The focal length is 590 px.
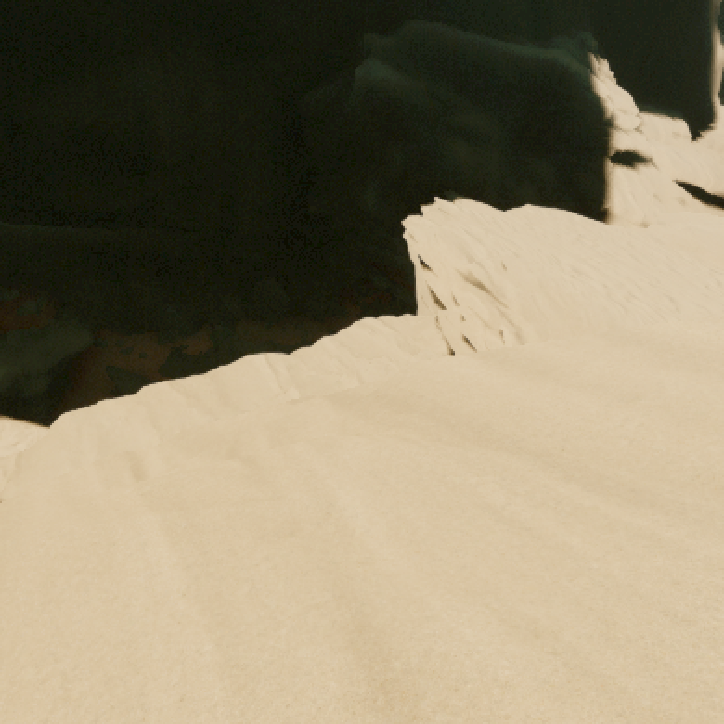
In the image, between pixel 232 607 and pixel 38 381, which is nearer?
pixel 232 607

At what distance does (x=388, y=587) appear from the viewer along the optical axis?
2.52m

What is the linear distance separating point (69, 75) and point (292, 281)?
475 inches

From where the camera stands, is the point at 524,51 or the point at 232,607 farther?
the point at 524,51

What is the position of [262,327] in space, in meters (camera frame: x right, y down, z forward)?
(-4.29, -1.51, 25.14)

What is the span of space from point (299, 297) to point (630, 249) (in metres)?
13.9

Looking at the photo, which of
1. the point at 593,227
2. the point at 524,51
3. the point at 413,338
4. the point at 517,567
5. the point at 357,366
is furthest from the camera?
the point at 524,51

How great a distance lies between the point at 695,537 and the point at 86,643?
2671 mm

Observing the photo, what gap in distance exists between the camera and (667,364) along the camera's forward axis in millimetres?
3886

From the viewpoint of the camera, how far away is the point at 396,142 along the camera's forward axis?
21.7 metres

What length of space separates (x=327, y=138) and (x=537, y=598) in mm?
23488

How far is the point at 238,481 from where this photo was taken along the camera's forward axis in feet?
11.6

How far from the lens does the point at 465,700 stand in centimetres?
205

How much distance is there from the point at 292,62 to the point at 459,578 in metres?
25.7

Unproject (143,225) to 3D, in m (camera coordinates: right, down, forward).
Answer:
(-7.61, -4.77, 20.10)

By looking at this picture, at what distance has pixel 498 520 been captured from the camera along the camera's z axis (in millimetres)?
2838

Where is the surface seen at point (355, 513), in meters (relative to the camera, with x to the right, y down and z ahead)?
(-0.04, 0.74, 3.00)

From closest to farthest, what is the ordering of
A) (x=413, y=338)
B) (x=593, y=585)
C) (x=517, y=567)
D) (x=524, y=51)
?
(x=593, y=585)
(x=517, y=567)
(x=413, y=338)
(x=524, y=51)

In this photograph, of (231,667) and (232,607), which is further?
(232,607)

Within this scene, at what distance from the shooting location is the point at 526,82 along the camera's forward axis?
26181 mm

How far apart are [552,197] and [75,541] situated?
26298 millimetres

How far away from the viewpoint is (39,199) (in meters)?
17.5

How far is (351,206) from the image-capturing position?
2420cm
